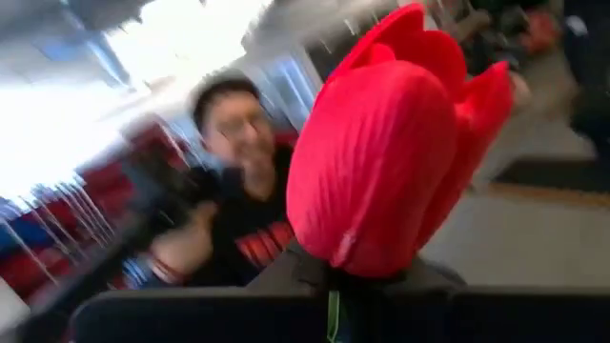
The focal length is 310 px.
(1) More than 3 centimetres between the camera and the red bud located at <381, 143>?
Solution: yes
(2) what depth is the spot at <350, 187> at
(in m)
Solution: 0.069 metres
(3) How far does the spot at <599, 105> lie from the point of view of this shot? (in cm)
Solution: 67.0 centimetres
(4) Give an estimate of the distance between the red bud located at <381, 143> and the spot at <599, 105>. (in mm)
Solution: 887 millimetres
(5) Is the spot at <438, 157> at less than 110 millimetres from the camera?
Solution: yes
